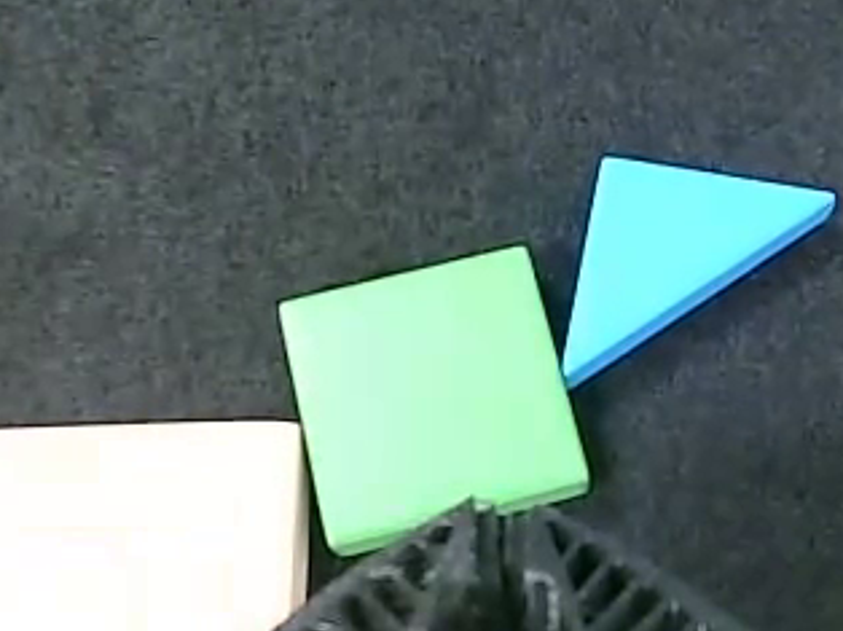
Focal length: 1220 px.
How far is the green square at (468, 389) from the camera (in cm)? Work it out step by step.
True size ≈ 3.5 cm
Edges: (305, 431), (558, 367)
Apparent size = sqrt((558 - 305)^2 + (431 - 367)^2) = 261 px
Depth = focal length * true size / apparent size = 1220 * 3.5 / 261 = 16.4 cm
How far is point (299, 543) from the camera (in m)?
0.16
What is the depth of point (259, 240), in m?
0.18
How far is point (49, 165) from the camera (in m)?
0.18
